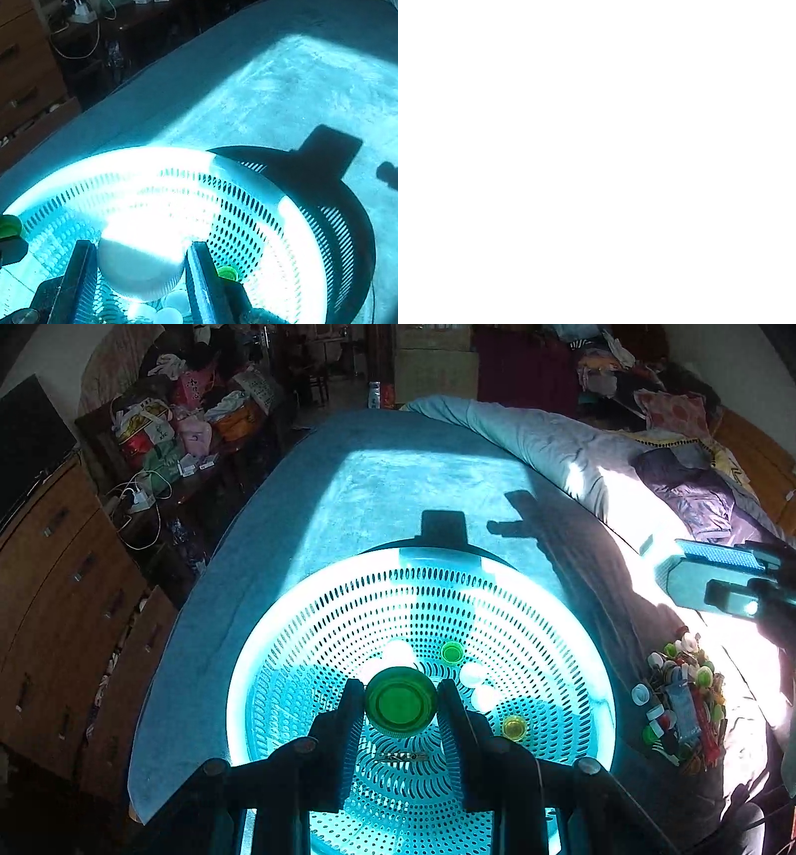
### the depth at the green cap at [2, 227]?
About 19.8 cm.

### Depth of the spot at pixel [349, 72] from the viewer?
About 70.0 cm.

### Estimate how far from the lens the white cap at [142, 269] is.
About 11.8 cm.

